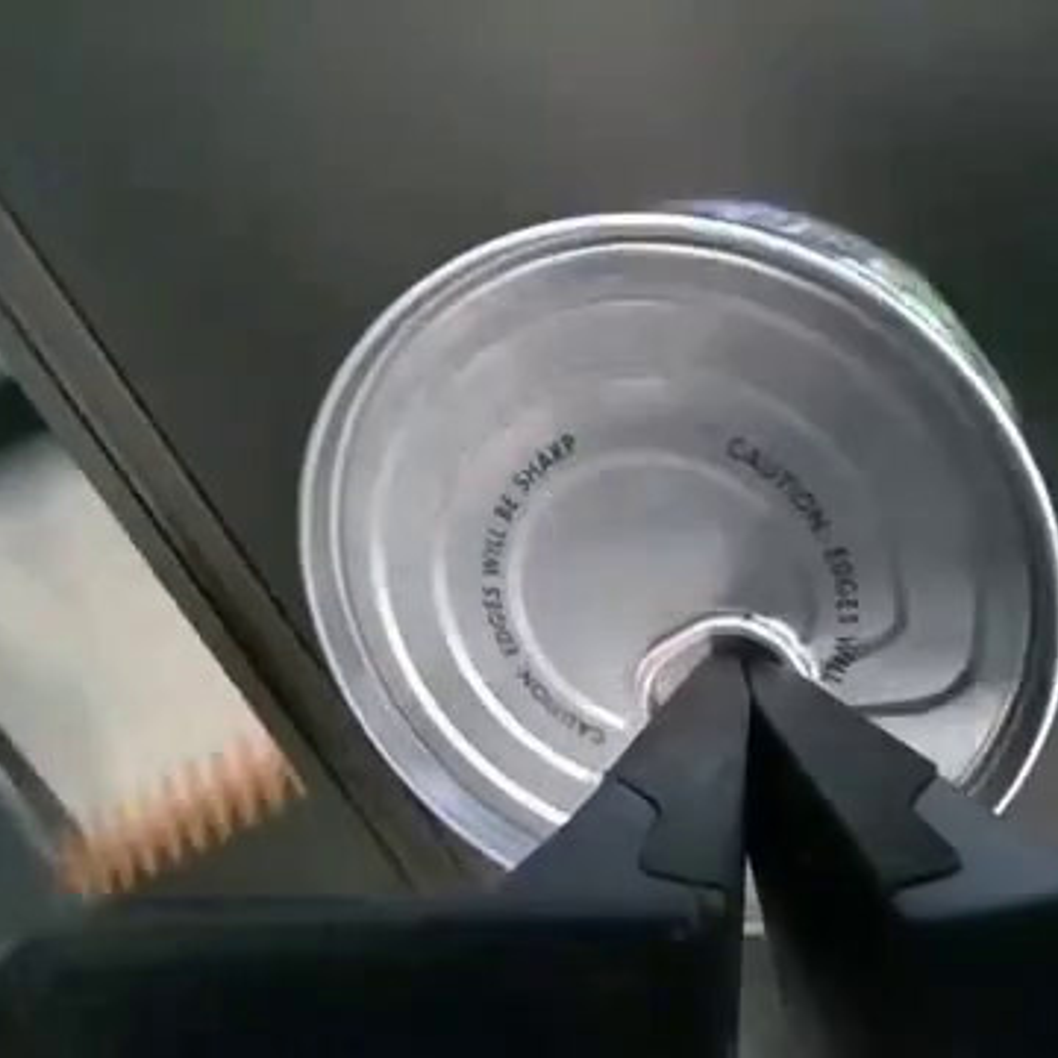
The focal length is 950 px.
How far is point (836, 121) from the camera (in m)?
0.110
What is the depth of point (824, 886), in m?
0.072
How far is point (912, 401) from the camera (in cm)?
9.7
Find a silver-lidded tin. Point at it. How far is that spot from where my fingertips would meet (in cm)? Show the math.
Where the fingertips would meet: pixel (759, 695), depth ≈ 10.9 cm
Silver-lidded tin: pixel (668, 442), depth ≈ 10.3 cm
Forward = object depth − fingertip depth = 10.3 − 10.9 = -0.6 cm
Right of the fingertips ≈ -1.0 cm
Down from the fingertips ≈ -2.8 cm
Total distance = √(forward² + right² + down²) = √((-0.6)² + (-1.0)² + (-2.8)²) = 3.0 cm
